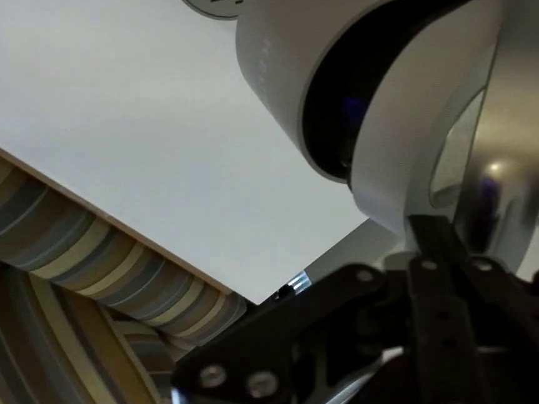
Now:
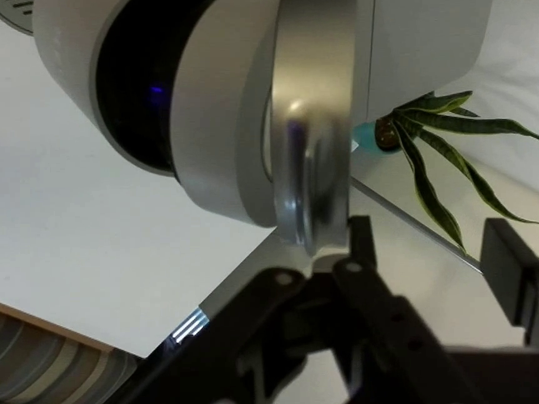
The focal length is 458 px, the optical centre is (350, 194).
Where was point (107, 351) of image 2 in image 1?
[226, 293]
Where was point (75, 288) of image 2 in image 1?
[211, 237]
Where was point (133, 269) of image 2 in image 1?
[259, 226]
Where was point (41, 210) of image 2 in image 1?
[195, 167]
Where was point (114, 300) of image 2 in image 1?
[240, 251]
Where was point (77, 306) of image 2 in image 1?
[211, 252]
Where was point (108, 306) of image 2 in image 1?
[235, 256]
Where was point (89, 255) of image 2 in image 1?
[226, 210]
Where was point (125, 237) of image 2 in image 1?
[257, 197]
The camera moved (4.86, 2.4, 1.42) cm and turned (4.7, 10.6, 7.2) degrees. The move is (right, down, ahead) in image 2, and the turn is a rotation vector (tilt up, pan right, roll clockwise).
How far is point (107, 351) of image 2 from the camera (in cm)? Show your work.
Same point in image 1: (226, 293)
Lens distortion: small
Corrected for the turn = (226, 293) rotated by (-4.7, -10.6, -7.2) degrees = (143, 364)
Parallax in x = 143 - 107 = 36 px
Pixels from centre = 143 - 350 = -207 px
Depth = (focal length × move right - pixels from centre × move ahead) / parallax = (458 × 4.86 - (-207) × 1.42) / 36 = (2225.88 - (-293.94)) / 36 = 2519.82 / 36 = 70.0 cm
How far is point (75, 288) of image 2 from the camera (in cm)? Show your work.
Same point in image 1: (211, 237)
Lens distortion: small
Corrected for the turn = (211, 237) rotated by (-4.7, -10.6, -7.2) degrees = (119, 305)
Parallax in x = 119 - 75 = 44 px
Pixels from centre = 119 - 350 = -231 px
Depth = (focal length × move right - pixels from centre × move ahead) / parallax = (458 × 4.86 - (-231) × 1.42) / 44 = (2225.88 - (-328.02)) / 44 = 2553.9 / 44 = 58.0 cm
